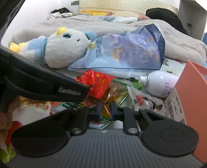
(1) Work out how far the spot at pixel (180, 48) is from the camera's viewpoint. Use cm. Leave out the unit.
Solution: 34.9
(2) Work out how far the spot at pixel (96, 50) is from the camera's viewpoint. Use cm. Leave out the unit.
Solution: 23.4
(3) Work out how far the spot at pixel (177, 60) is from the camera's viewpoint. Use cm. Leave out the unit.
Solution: 35.0
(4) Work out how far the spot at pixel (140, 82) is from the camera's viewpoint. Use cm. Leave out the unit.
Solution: 20.2
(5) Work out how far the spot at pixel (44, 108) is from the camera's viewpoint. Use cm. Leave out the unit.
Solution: 16.0
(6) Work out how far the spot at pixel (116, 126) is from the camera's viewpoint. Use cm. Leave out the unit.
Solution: 13.4
